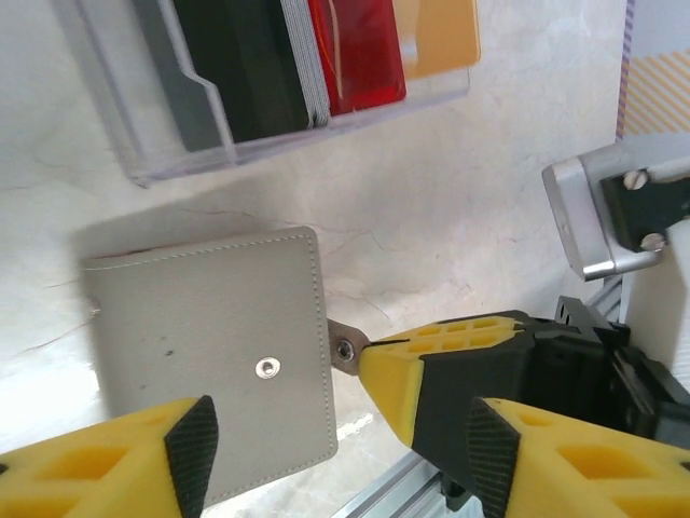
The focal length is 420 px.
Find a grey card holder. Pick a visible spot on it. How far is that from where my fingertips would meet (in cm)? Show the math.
Where the fingertips would meet: pixel (342, 420), depth: about 9.3 cm
Grey card holder: pixel (192, 317), depth: about 14.9 cm
Ahead = object depth - fingertip depth = 14.9 - 9.3 = 5.6 cm
Right of the fingertips: about -5.2 cm
Down from the fingertips: about -1.5 cm
Straight-line distance = sqrt(ahead^2 + right^2 + down^2) = sqrt(5.6^2 + (-5.2)^2 + (-1.5)^2) = 7.8 cm
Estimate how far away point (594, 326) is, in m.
0.157
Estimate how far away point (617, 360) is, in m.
0.140
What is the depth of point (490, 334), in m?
0.160
